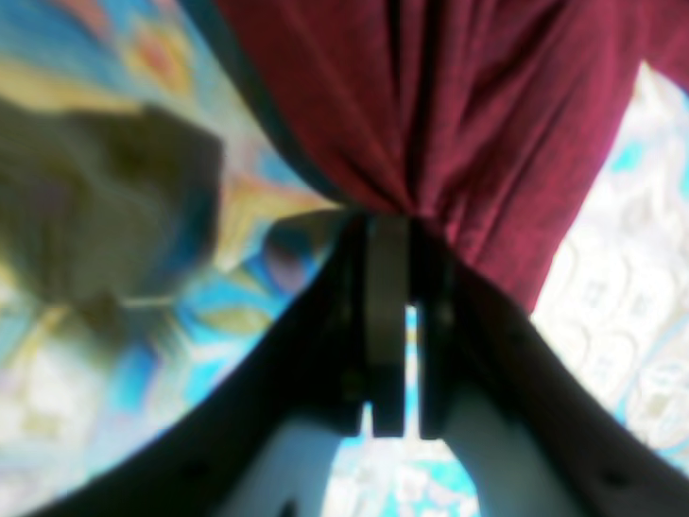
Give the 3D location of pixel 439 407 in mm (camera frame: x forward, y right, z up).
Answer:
(91, 17, -27)

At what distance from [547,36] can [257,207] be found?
7.6 cm

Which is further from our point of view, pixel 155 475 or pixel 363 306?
pixel 363 306

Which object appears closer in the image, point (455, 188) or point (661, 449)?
point (455, 188)

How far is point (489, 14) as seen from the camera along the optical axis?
0.11 m

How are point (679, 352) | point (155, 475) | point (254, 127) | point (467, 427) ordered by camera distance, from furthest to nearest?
point (679, 352), point (254, 127), point (467, 427), point (155, 475)

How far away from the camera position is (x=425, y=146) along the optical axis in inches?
4.46

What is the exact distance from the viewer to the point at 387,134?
111 mm

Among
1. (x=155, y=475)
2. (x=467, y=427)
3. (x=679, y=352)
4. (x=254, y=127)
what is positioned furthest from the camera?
(x=679, y=352)

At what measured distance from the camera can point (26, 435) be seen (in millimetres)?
124

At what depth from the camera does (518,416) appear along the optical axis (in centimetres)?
6.3

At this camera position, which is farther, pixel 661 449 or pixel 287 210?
pixel 661 449

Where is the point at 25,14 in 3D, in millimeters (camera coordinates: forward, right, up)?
(96, -54, 41)

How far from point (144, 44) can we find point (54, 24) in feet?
0.05

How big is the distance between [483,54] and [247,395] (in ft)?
0.29

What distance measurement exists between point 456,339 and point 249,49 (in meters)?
0.07

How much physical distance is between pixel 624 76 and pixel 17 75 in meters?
0.13

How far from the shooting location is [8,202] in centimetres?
10.6

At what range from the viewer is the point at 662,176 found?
0.514 ft

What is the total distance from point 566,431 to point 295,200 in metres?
0.08

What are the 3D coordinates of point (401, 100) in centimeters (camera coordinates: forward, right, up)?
(11.0, 1.2, 3.3)

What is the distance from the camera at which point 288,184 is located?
121 mm

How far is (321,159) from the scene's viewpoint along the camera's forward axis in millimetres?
113
